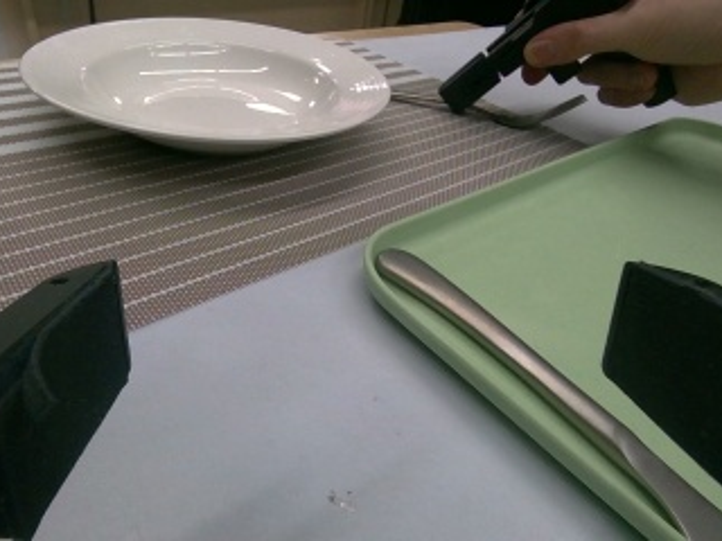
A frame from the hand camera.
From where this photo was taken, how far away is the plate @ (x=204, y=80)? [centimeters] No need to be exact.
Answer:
33 centimeters
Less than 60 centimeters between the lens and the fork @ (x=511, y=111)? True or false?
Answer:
true
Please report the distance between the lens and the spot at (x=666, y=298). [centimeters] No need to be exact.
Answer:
9 centimeters
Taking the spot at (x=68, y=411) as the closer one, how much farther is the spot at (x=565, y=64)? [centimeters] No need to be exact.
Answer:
28 centimeters
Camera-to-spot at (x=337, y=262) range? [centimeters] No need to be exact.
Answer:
22 centimeters
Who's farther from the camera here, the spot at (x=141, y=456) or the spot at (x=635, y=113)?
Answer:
the spot at (x=635, y=113)
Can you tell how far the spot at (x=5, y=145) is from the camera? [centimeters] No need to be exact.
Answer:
24 centimeters
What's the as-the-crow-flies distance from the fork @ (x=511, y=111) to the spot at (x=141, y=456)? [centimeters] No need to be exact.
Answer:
38 centimeters
